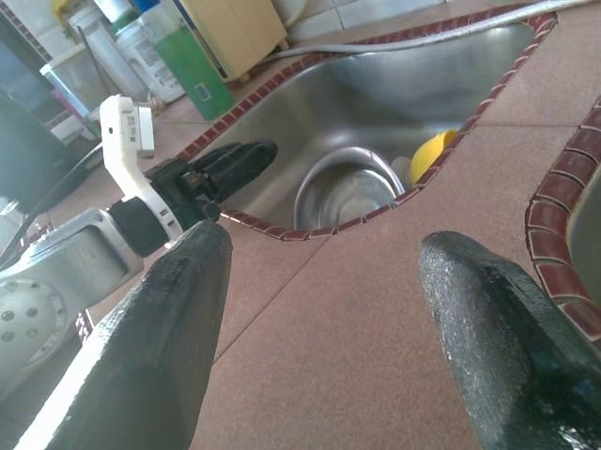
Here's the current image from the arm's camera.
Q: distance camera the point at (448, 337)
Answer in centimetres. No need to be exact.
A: Approximately 9 cm.
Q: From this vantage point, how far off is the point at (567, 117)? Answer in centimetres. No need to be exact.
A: Looks like 22 cm.
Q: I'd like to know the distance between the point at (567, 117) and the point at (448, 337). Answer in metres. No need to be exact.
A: Looks like 0.21 m.
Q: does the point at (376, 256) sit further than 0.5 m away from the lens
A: No
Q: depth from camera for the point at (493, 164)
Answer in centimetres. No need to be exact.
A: Roughly 22 cm.
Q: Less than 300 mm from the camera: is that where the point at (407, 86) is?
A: No
